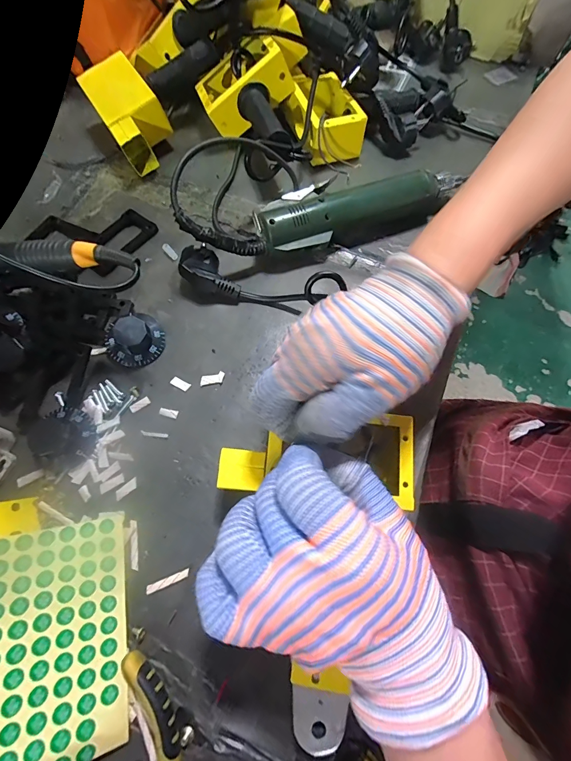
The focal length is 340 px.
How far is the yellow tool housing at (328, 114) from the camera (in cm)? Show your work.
Edge pixels: (323, 73), (323, 165)
Real size ≈ 10.8 cm
Size in the image = 165 − 73 = 92 px
Distance = focal length × real size ÷ size in the image = 340 × 10.8 ÷ 92 = 39.9 cm
